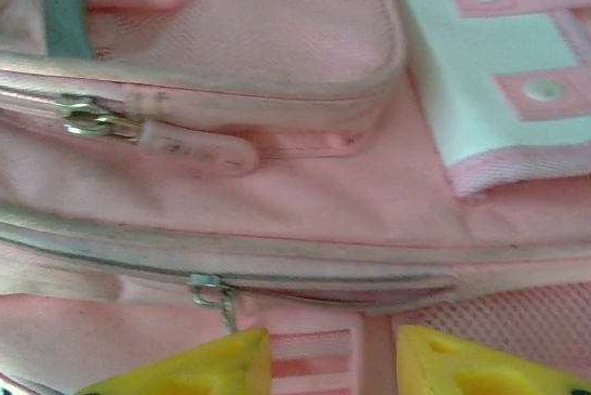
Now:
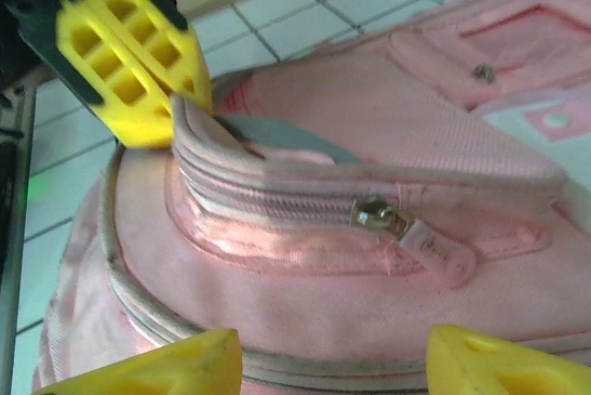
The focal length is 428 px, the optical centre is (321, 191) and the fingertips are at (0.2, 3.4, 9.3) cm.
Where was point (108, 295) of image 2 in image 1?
out of view
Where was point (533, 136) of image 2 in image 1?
[445, 5]
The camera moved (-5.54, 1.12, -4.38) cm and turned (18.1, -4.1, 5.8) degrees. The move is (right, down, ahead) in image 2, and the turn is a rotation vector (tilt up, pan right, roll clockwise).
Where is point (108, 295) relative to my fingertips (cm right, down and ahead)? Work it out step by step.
In image 1: out of view, so can't triangulate
Depth: about 14.9 cm
Right of the camera = (x - centre x) * depth / focal length = (108 - 321) * 14.9 / 428 = -7.4 cm
Down from the camera = (y - centre y) * depth / focal length = (295 - 191) * 14.9 / 428 = 3.6 cm
From the fingertips = (right, down, depth) - fingertips = (-7.4, 3.6, 14.9) - (0.2, 3.4, 9.3) = (-7.6, 0.2, 5.6) cm
Would the fingertips close on that exact spot? no
